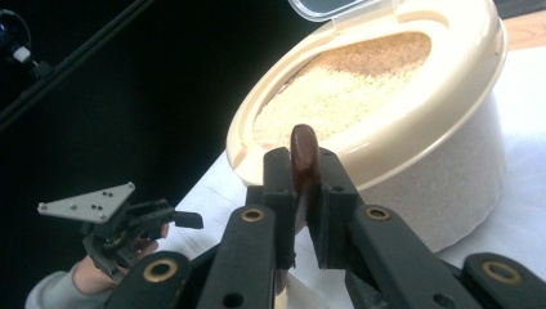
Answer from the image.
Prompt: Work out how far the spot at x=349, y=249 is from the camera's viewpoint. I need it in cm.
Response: 7.7 cm

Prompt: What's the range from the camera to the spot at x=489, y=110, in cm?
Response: 16.5 cm

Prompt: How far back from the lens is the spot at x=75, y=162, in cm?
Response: 99.2 cm

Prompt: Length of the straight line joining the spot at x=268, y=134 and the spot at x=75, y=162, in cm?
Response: 105.0 cm

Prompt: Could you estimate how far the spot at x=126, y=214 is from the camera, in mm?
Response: 366 mm

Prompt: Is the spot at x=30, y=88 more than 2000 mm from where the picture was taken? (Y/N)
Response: N

